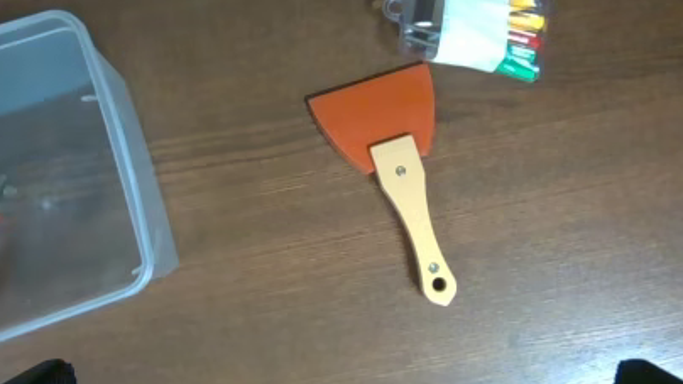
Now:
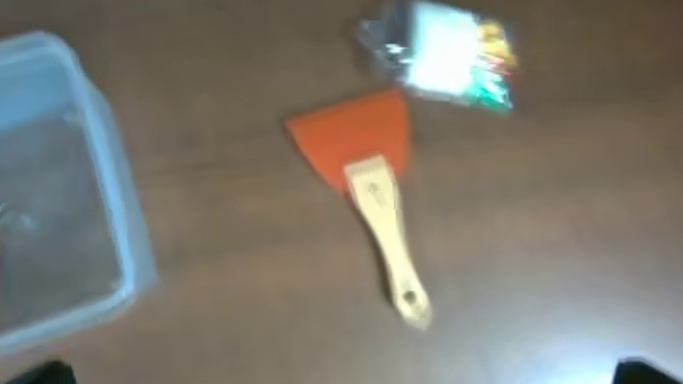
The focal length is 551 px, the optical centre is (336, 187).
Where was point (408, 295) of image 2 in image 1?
[436, 282]
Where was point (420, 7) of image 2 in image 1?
out of view
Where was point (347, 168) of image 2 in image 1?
[372, 149]
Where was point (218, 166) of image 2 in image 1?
[239, 147]
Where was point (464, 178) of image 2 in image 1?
[493, 158]
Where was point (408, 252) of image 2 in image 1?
[436, 236]
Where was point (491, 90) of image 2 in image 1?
[522, 66]
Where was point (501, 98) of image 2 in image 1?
[533, 74]
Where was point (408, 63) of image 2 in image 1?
[435, 40]
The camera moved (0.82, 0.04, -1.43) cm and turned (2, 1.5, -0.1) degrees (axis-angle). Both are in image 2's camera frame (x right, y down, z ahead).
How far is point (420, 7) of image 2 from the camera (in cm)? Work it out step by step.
Match in image 1: out of view, so can't triangulate
Estimated depth ≈ 44.5 cm
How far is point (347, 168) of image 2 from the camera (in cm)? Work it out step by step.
Match in image 1: (372, 149)
Lens distortion: small
With the camera's turn undone = (372, 149) rotated by (-2, -1.5, 0.1) degrees = (358, 168)
Shift in x = 358 - 347 = 11 px
Pixels from centre = 358 - 336 = 22 px
Depth = (focal length × move right - pixels from centre × move ahead) / shift = (551 × 0.82 - 22 × (-1.43)) / 11 = (451.82 - (-31.46)) / 11 = 483.28 / 11 = 43.9 cm
